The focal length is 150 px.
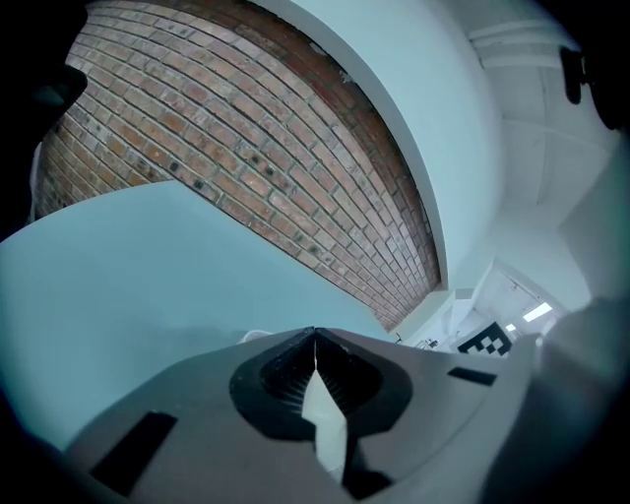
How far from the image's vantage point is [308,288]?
0.525 meters

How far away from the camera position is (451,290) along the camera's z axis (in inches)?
51.66

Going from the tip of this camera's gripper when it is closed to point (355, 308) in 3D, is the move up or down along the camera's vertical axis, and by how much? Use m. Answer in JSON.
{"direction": "down", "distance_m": 0.254}

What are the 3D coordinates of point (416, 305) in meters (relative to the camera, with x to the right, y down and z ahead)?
(1.182, 0.617, 1.478)

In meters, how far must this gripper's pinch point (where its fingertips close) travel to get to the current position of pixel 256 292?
0.238

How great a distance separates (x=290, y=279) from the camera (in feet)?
1.592

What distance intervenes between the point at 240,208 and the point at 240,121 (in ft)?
0.999

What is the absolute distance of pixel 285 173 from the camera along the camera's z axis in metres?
0.499

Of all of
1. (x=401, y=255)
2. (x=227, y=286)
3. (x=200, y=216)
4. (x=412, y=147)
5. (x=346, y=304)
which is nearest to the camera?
(x=227, y=286)

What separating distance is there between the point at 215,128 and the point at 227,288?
0.517 meters

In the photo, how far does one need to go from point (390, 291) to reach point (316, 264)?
29.52 inches

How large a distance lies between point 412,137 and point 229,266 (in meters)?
0.757

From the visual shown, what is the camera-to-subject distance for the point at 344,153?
20.67 inches

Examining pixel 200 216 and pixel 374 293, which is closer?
pixel 200 216

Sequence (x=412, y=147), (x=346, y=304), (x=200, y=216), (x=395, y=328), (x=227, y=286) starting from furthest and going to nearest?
(x=395, y=328)
(x=346, y=304)
(x=412, y=147)
(x=200, y=216)
(x=227, y=286)

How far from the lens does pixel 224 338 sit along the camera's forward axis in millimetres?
171

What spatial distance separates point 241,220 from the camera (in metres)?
0.522

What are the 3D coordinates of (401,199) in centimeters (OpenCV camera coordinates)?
(46.8, -29.0, 71.7)

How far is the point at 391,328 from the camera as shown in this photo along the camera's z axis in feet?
4.907

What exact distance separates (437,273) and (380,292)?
82.9 centimetres

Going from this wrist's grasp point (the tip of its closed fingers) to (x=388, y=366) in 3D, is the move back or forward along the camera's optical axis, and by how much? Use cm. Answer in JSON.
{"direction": "back", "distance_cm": 5.7}

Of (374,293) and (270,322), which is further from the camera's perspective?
(374,293)

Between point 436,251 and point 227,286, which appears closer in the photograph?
point 227,286

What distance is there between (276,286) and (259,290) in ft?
0.220

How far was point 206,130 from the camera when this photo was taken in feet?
1.119

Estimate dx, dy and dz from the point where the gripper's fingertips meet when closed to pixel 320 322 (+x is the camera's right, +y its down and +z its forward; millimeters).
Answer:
(7, 143, 286)

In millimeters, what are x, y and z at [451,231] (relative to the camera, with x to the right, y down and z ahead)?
(943, -145, 812)
